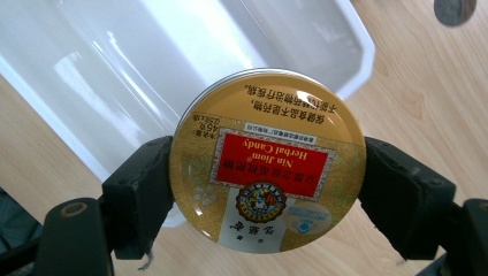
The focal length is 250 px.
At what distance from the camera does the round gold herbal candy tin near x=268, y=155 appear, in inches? 2.9 inches
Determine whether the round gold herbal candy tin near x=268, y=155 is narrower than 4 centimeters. no
